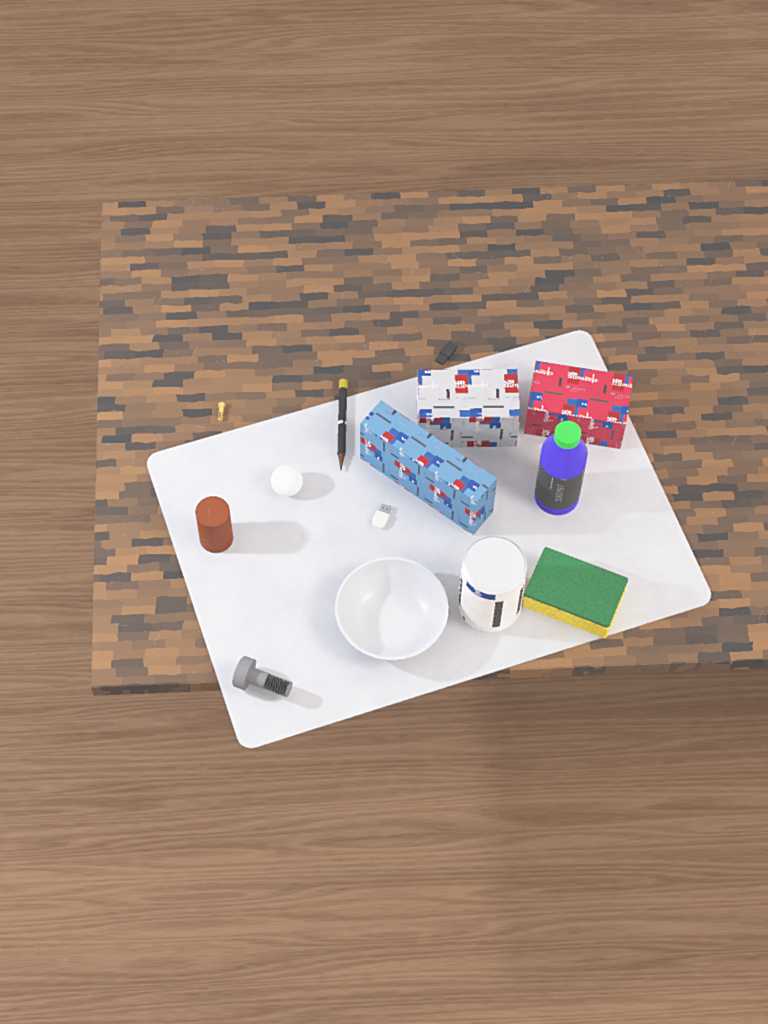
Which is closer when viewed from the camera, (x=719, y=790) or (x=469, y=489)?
(x=469, y=489)

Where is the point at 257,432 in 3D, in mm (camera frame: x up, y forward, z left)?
(98, 2456, 156)

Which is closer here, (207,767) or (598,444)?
(598,444)

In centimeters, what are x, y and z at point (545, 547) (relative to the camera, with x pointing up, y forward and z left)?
(-4.2, 234.4, -19.1)

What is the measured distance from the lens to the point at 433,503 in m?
2.396

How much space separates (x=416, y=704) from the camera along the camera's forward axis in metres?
2.975

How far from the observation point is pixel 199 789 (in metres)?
2.909

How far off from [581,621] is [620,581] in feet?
0.218

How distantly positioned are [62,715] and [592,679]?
2.614 ft

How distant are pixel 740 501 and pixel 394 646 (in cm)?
46.6

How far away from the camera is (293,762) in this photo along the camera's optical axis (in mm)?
2930

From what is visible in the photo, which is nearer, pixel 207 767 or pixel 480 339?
pixel 480 339

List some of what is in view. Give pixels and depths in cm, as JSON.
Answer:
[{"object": "bolt", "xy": [258, 678], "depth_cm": 227.0}, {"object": "bottle", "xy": [561, 470], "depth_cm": 230.9}]

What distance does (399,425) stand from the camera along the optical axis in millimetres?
2362

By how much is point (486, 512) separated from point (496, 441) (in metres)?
0.105

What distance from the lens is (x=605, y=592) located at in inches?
91.21

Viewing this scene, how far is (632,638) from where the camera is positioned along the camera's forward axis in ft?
7.646

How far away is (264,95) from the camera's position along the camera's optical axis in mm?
3520
